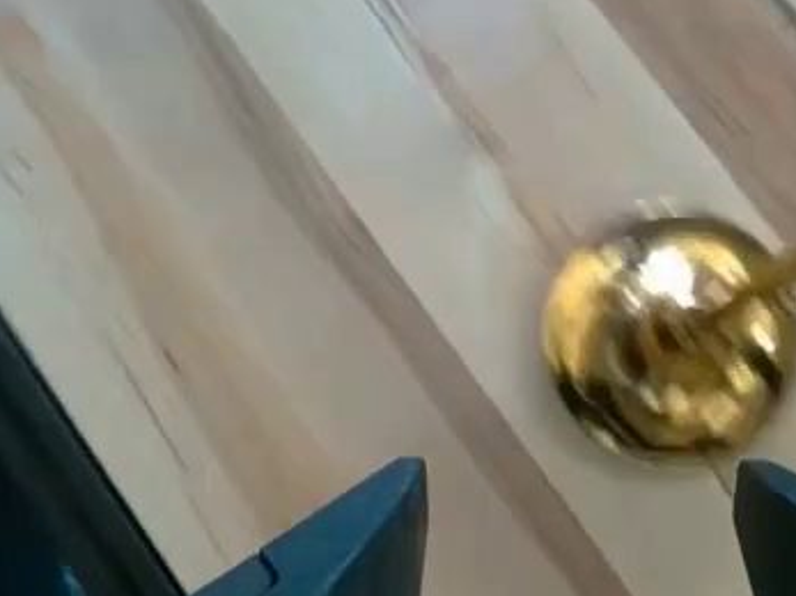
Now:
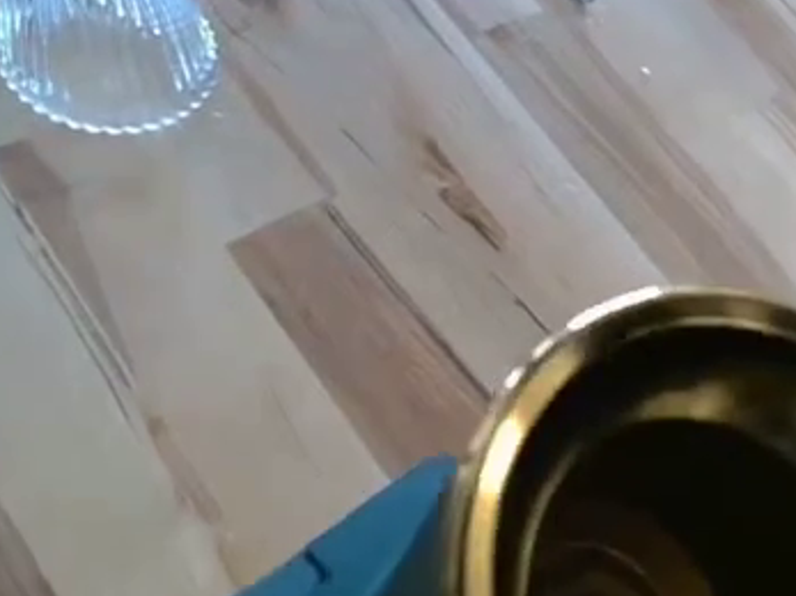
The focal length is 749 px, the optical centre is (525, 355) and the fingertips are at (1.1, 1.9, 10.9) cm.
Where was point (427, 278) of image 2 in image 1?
out of view
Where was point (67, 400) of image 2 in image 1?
[343, 26]
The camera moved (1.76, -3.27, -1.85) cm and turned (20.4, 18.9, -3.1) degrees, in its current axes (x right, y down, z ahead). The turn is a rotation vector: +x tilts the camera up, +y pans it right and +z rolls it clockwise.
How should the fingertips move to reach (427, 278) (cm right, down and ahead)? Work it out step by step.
In image 1: out of view, so can't triangulate
Depth ≈ 26.8 cm
Right of the camera = (x - centre x) * depth / focal length = (427 - 525) * 26.8 / 749 = -3.5 cm
Down from the camera = (y - centre y) * depth / focal length = (278 - 355) * 26.8 / 749 = -2.8 cm
Offset = (right, down, depth) - fingertips = (-3.5, -2.8, 26.8) - (1.1, 1.9, 10.9) = (-4.6, -4.7, 15.9) cm
Between the fingers? no
